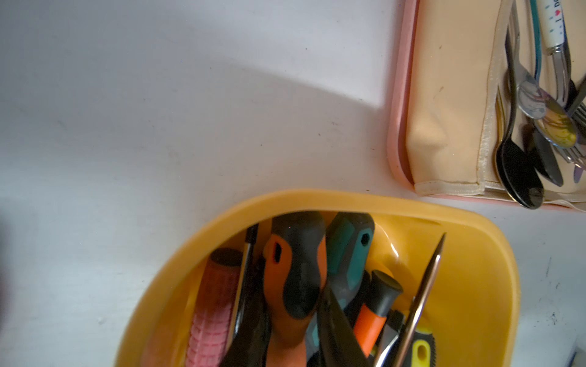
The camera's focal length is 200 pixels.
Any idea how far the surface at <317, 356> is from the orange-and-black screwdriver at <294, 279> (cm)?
3.4

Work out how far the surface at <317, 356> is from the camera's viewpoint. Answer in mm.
81

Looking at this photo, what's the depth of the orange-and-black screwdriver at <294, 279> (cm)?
7.3

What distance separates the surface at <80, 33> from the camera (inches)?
3.5

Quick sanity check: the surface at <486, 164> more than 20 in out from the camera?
Nope.

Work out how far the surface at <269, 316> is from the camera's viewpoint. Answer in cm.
7.6

